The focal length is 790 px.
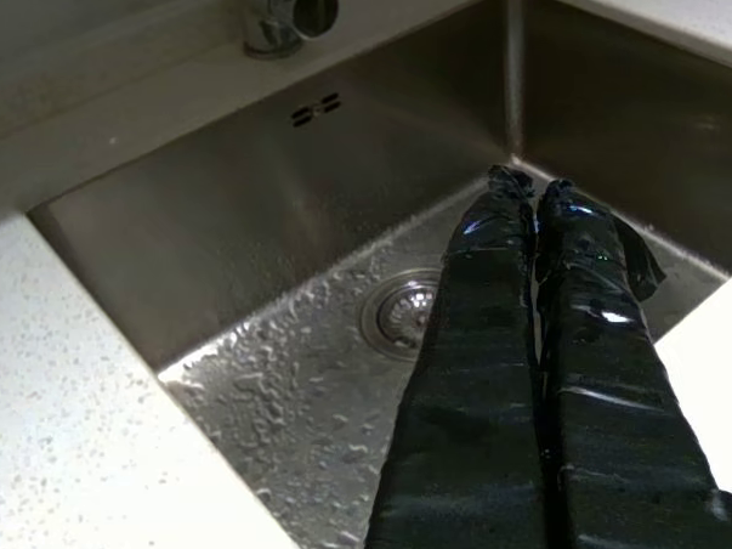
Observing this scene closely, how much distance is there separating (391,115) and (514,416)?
665 mm

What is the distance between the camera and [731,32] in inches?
23.82

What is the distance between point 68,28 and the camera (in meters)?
0.638

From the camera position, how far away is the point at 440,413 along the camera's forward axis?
0.294ft

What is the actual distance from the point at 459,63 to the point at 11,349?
0.477 meters

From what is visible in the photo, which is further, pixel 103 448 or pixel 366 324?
pixel 366 324

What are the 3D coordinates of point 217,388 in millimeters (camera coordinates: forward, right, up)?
(678, -120, -95)

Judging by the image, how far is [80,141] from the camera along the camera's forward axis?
610 mm

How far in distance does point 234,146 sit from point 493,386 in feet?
1.883

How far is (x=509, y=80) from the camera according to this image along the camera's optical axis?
804 millimetres

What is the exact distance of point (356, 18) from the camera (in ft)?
2.298

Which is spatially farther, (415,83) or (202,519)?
(415,83)

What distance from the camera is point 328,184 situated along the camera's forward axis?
0.721m

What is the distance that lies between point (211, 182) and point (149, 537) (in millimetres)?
340

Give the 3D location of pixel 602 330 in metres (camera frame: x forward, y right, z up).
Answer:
(0.101, 0.031, -0.007)

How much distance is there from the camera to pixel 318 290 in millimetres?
750

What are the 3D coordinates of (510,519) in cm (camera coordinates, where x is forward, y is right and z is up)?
(7.5, 1.4, -2.4)

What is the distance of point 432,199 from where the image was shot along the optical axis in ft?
2.684

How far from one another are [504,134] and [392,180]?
0.152 metres
